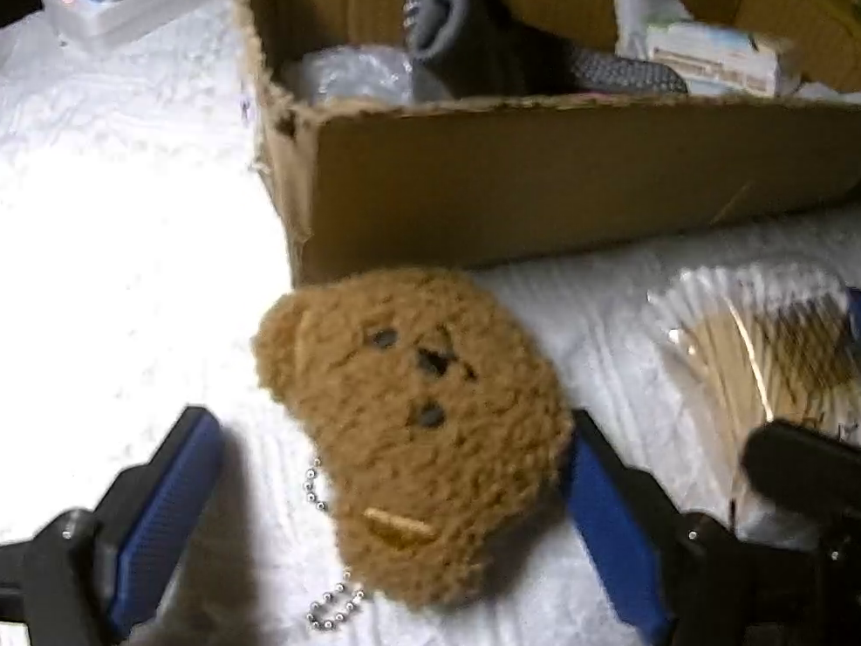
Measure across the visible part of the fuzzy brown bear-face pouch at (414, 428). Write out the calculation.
True size ≈ 5.1 cm
Edge pixels: (319, 471), (555, 366)
Size in the image = √((555 - 319)² + (471 - 366)²) = 258 px
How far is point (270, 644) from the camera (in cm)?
9.1
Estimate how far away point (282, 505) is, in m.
0.11
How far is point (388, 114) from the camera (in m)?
0.09
